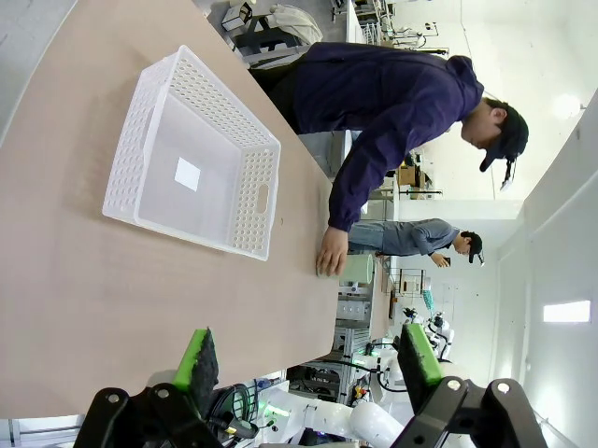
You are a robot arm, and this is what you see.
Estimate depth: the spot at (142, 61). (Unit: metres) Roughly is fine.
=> Around 0.4 m.
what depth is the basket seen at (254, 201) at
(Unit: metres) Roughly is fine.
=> Depth: 0.6 m.
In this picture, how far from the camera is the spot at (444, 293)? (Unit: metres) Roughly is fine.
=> It's 4.3 m away.
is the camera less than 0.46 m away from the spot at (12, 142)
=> yes
